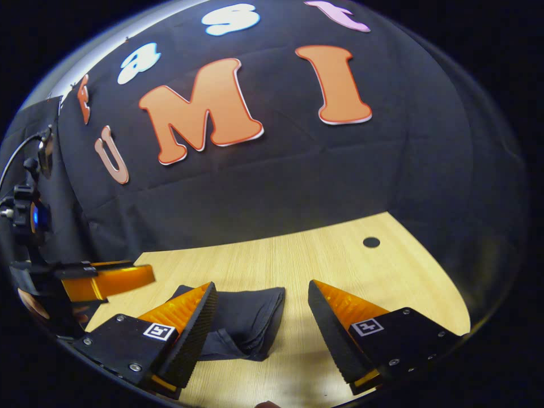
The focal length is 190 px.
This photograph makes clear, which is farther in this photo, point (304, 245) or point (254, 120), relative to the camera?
point (304, 245)

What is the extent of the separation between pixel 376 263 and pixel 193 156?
0.627 m

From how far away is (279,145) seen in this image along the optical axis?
0.478 metres

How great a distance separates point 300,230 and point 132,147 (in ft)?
2.317

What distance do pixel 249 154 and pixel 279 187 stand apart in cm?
14.3

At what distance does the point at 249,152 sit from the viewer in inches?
19.34

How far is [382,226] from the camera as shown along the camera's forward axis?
1.706 ft

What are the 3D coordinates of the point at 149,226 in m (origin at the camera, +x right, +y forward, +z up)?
(-0.541, 0.672, -0.111)

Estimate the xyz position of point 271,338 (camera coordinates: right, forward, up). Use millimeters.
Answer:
(6, 271, -306)

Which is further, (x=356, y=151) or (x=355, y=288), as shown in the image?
(x=356, y=151)

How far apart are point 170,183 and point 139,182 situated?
16.7cm

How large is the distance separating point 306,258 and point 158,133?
25.20 inches

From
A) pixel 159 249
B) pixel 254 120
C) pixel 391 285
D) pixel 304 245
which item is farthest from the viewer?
pixel 159 249

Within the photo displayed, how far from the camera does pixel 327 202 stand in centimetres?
56.4

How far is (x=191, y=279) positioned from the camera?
51.4cm

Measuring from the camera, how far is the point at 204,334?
0.294ft

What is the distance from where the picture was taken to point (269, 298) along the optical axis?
363 millimetres

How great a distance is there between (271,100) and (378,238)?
539 millimetres

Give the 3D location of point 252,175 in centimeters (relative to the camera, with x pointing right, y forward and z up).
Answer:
(-5.7, 53.0, 9.4)

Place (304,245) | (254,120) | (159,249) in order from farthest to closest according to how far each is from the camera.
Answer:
(159,249) → (304,245) → (254,120)

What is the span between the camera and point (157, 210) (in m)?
0.624

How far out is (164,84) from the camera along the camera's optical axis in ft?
1.218

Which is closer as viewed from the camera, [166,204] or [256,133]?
[256,133]
